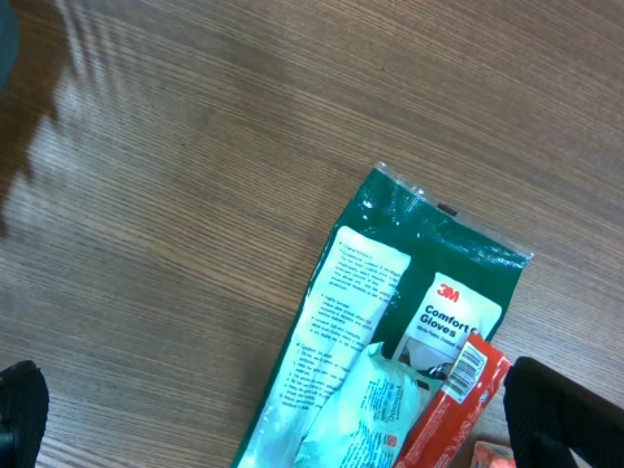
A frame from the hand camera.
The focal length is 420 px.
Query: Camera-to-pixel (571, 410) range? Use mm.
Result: 74 millimeters
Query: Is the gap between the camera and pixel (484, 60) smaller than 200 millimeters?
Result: no
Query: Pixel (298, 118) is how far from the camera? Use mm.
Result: 274 millimeters
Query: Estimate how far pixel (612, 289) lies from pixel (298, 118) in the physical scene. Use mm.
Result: 269 millimeters
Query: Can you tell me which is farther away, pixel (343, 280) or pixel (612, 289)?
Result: pixel (612, 289)
